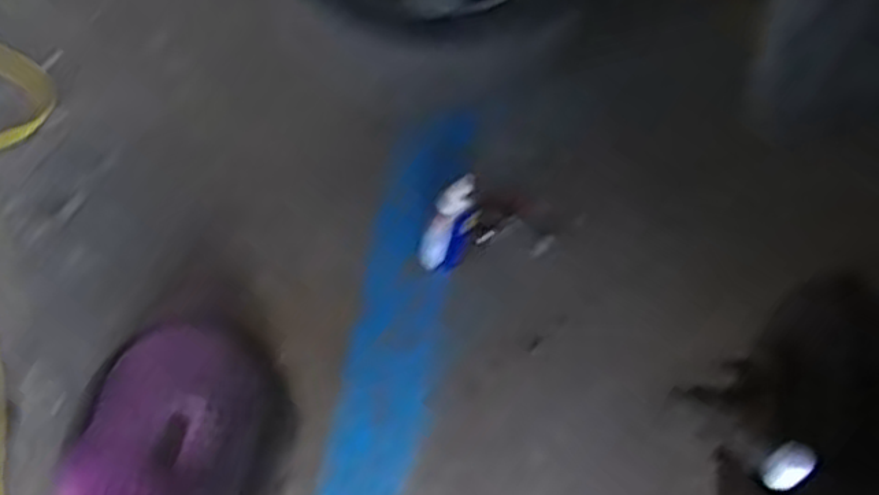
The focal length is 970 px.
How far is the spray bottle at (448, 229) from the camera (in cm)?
147.3
